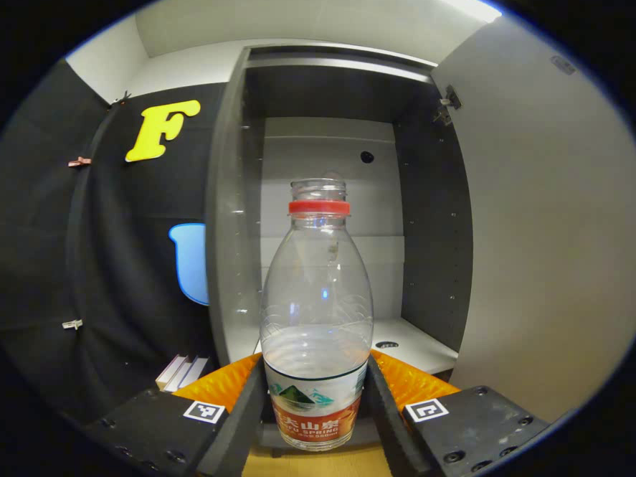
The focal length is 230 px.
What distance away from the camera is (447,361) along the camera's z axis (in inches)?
10.89

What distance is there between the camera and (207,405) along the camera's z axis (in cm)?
6.0

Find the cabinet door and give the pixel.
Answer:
(546, 220)

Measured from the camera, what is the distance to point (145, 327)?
0.57m

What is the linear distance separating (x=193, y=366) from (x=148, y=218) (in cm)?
54.1

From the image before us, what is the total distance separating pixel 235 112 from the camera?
268 millimetres

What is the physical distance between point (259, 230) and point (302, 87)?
37.1 centimetres

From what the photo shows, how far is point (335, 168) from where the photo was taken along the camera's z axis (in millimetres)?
542

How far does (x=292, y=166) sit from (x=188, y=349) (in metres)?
0.73

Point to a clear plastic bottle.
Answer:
(316, 299)

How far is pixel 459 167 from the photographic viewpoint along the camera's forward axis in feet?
1.01

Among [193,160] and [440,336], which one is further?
[193,160]

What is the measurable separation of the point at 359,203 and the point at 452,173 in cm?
24.9

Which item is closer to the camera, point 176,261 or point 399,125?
point 399,125

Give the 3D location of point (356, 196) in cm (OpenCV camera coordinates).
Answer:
(9.2, -11.4, 54.0)

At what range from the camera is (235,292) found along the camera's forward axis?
0.955 feet

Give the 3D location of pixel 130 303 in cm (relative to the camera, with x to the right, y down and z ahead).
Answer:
(-65.7, 25.3, 57.0)

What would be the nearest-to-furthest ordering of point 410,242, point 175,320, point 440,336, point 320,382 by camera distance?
point 320,382 < point 440,336 < point 410,242 < point 175,320

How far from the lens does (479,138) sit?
24.3 centimetres
